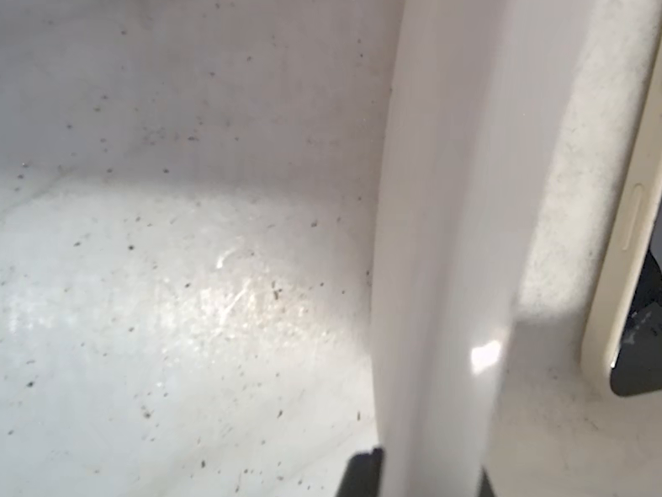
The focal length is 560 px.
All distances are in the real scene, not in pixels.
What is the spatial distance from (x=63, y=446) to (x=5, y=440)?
11mm

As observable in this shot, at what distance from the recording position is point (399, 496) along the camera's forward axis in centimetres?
7.0

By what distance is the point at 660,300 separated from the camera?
164 mm

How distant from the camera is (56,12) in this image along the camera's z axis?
10.5 centimetres

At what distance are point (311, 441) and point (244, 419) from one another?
0.068 ft

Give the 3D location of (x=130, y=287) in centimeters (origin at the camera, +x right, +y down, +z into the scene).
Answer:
(-4.1, 0.7, 13.2)

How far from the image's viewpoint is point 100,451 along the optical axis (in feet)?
0.49

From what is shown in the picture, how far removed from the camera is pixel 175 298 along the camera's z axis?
13.6 cm

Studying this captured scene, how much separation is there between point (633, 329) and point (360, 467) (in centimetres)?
11.4

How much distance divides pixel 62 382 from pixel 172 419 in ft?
0.08

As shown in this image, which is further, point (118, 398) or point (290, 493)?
point (290, 493)

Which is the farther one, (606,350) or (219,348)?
(606,350)

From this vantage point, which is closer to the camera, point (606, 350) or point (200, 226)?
point (200, 226)

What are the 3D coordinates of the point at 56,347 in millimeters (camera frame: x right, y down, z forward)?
(-56, 18, 135)

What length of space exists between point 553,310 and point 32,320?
0.13 meters

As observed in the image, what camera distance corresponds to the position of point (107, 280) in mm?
130

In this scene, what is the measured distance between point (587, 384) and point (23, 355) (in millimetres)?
152

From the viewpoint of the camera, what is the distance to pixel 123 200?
0.12 m

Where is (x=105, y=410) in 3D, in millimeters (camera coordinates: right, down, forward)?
(-49, 33, 144)

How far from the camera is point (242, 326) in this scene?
5.64 inches

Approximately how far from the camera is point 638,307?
162mm
